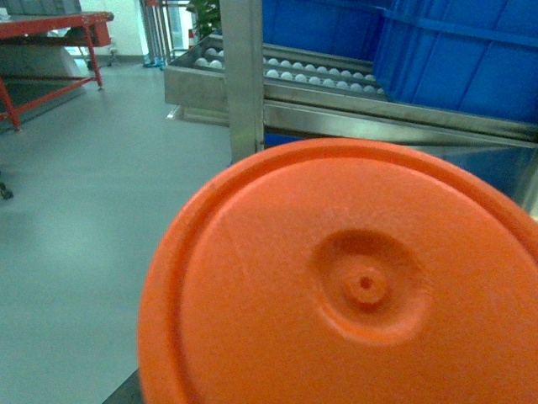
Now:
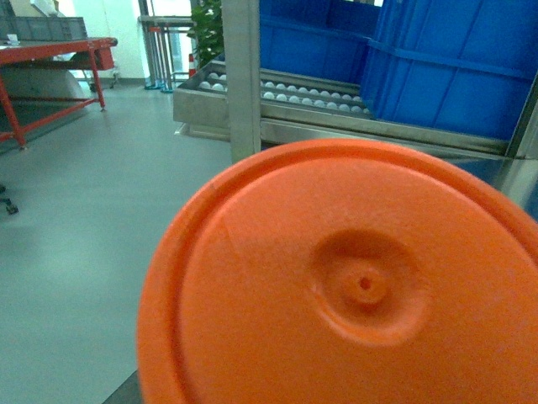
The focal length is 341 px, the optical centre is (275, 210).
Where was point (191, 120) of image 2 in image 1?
[185, 102]
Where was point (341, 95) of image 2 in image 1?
[352, 73]
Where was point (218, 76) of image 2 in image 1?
[217, 52]
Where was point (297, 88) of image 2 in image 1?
[303, 66]
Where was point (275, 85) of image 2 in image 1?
[279, 62]
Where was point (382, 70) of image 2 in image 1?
[402, 44]
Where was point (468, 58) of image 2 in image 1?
[504, 29]
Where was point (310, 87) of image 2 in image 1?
[318, 65]
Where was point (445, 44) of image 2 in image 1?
[478, 12]
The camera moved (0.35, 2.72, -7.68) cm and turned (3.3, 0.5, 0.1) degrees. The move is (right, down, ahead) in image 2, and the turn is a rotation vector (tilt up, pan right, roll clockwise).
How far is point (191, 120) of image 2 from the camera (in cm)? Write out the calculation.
Match in image 1: (185, 102)
Lens distortion: small
Without the rotation = (185, 102) rotated by (-3.3, -0.5, -0.1) degrees = (183, 123)
Shift in x = 183 - 191 = -8 px, too small to triangulate
Depth by eye: about 75.6 cm
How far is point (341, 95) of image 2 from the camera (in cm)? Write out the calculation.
Match in image 1: (352, 73)
Lens distortion: small
Without the rotation = (352, 73) rotated by (-3.3, -0.5, -0.1) degrees = (347, 95)
Shift in x = 347 - 341 = 6 px, too small to triangulate
Depth by eye: about 113.1 cm
